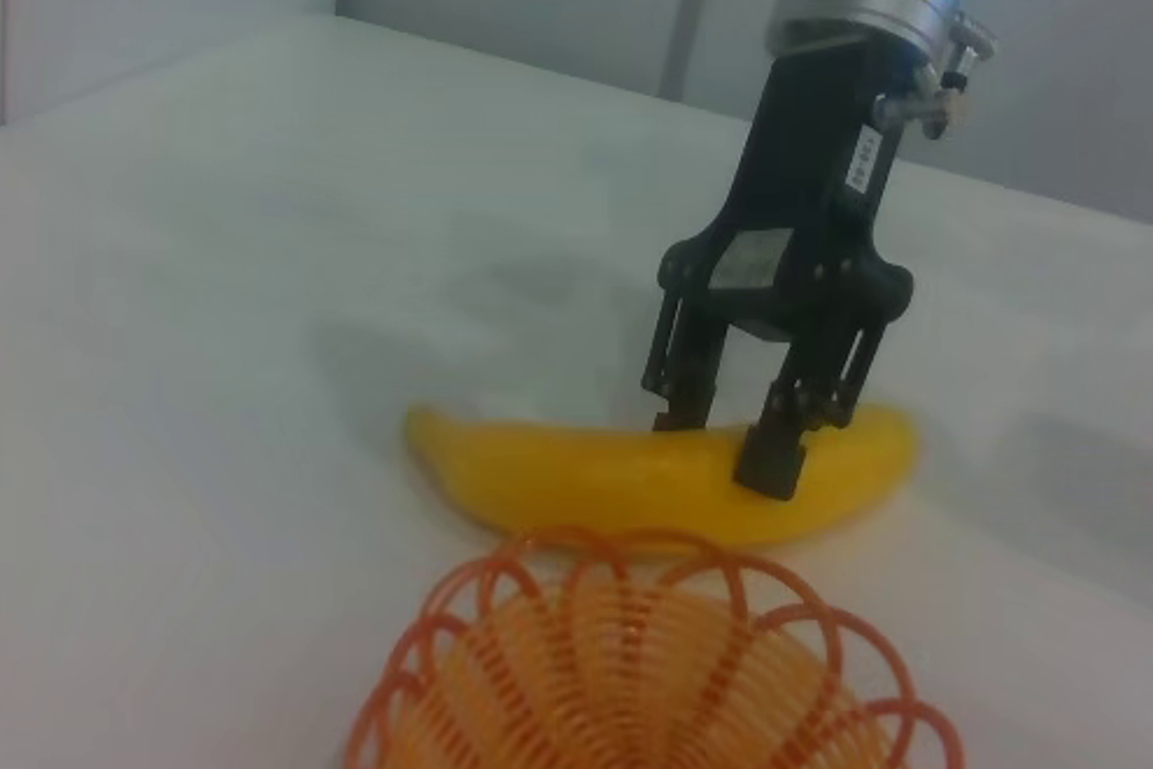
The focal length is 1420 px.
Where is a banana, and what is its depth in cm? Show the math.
Pixel: (548, 474)
Opposite edges: (432, 478), (907, 476)
Apparent span = sqrt((907 - 432)**2 + (478 - 476)**2) = 475 px
Actual span ~ 16.4 cm
Depth = focal length * actual span / apparent span = 1420 * 16.4 / 475 = 49.0 cm
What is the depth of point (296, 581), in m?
0.41
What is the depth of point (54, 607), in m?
0.39
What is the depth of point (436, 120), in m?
0.81
